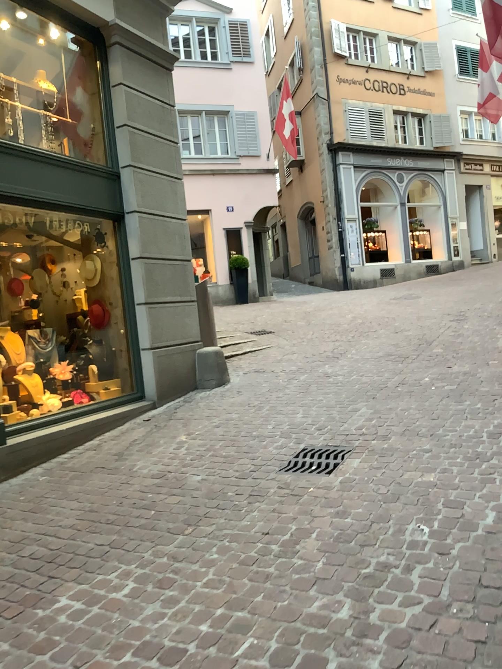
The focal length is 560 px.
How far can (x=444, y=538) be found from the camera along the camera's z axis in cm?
243

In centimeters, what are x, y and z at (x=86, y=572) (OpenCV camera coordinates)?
(-76, 115, 261)

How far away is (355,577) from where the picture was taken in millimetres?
2223

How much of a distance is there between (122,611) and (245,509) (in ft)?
3.04

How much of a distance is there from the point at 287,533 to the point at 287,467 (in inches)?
35.6

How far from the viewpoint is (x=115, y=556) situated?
2.72 m

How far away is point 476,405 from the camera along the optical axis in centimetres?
426

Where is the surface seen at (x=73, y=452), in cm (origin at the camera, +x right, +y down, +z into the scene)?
(-144, 102, 457)

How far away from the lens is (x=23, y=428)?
4.78 m

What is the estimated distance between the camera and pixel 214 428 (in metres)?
4.73

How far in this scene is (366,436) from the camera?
13.0 feet

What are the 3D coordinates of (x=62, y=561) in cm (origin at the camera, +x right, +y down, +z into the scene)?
(-92, 115, 274)

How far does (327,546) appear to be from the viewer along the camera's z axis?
2510 mm

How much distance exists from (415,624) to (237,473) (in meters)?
1.84

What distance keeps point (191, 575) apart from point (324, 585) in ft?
2.01

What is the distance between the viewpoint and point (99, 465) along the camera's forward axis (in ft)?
13.6
